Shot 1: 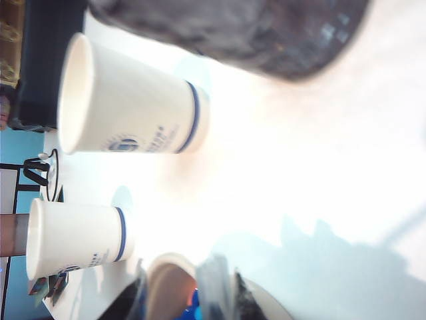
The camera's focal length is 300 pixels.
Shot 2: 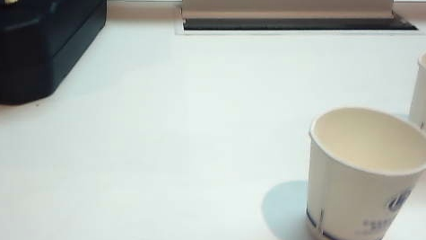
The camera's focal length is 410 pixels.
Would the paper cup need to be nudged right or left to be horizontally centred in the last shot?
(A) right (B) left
B

